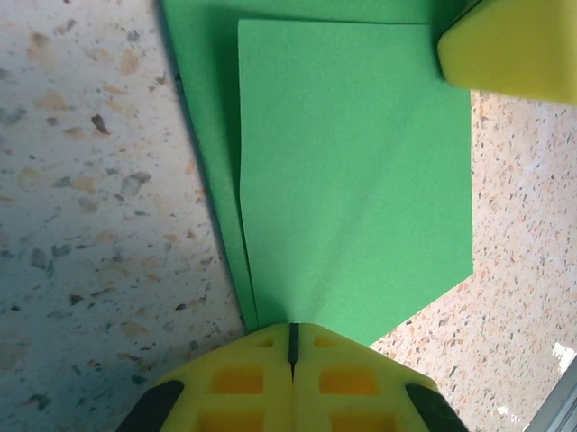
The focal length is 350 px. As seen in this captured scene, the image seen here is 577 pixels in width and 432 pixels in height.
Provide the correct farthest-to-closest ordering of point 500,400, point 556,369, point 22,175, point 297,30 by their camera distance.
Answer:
point 556,369
point 500,400
point 297,30
point 22,175

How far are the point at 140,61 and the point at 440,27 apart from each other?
8.9cm

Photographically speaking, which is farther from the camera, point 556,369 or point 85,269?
point 556,369

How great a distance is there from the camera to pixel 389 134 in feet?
0.332

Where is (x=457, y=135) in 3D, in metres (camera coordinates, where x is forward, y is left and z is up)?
(0.118, -0.057, 0.027)

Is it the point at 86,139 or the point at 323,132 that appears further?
the point at 323,132

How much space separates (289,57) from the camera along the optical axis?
8.0 cm

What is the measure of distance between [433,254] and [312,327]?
0.060 meters

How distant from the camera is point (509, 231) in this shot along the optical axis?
0.153 meters

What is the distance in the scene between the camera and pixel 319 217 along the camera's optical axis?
0.302ft

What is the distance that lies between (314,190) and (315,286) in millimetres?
26

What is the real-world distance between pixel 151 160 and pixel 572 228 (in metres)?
0.220

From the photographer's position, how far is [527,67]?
3.39 inches

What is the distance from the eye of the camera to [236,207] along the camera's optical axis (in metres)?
0.079

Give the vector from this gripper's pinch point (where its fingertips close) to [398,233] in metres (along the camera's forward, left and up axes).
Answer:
(0.018, -0.033, 0.029)

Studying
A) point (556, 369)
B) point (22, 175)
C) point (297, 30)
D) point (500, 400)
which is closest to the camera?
point (22, 175)

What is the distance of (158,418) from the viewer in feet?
0.175

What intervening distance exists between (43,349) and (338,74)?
87 mm

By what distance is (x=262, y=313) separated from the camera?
0.088 meters

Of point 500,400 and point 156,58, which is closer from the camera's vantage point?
point 156,58

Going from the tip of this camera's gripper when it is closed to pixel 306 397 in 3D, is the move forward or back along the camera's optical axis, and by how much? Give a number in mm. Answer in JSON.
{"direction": "back", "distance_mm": 35}

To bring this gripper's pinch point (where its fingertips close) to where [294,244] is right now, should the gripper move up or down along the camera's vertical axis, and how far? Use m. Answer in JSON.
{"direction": "up", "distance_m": 0.027}

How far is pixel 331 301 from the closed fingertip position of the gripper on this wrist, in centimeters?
1.6

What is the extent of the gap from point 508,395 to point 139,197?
8.28 inches

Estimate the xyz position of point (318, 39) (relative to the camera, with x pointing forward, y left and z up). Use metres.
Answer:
(0.083, -0.007, 0.042)

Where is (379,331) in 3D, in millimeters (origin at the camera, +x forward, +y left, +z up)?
(115, -30, -38)

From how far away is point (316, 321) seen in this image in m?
0.099
